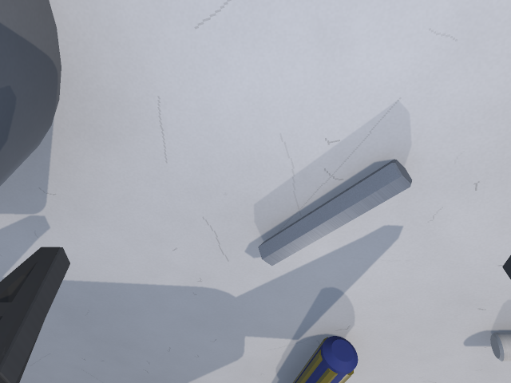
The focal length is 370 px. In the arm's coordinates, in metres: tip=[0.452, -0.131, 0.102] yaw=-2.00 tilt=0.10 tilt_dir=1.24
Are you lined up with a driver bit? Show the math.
Driver bit: at (337, 211)
Spot straight below the gripper: (288, 177)
Offset right in the image ≈ 0.015 m
Offset up in the image ≈ -0.005 m
Image right, in the arm's axes = (cos(yaw), sin(yaw)) = (cos(-2.00), sin(-2.00)) = (-0.416, -0.909)
Image up, in the arm's axes = (-sin(yaw), cos(yaw)) = (0.909, -0.416)
Move = offset right * image right + offset up * image up = 0.015 * (-0.416, -0.909) + (-0.005) * (0.909, -0.416) = (-0.011, -0.012) m
New position = tip + move = (0.452, -0.131) + (-0.011, -0.012) = (0.441, -0.143) m
Distance to move = sqrt((-0.011)^2 + (-0.012)^2) = 0.016 m
Lined up (within 0.02 m)? 0.016 < 0.02, so yes
